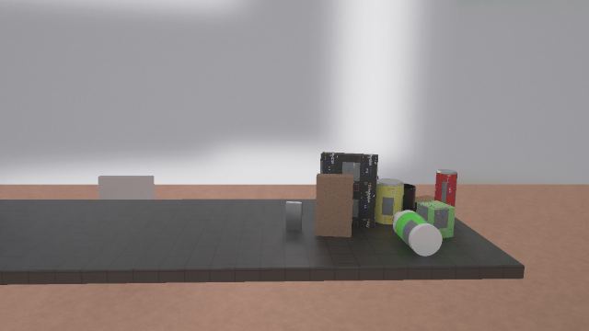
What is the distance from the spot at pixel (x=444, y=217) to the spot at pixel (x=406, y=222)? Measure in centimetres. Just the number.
12
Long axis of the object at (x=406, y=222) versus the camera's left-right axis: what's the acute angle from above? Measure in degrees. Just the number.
84
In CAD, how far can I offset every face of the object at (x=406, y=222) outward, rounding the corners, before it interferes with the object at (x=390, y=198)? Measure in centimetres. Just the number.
4
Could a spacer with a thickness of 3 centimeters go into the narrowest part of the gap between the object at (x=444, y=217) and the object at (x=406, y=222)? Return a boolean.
False
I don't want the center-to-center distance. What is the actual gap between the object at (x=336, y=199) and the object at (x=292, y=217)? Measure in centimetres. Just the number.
4
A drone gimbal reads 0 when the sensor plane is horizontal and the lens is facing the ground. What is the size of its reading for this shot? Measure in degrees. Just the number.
80
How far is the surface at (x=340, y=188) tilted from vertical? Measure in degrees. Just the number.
0
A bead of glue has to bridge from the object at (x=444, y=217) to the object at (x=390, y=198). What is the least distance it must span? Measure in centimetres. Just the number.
5
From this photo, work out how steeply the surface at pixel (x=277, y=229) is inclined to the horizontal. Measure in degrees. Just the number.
0
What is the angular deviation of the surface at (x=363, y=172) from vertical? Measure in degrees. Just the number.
0
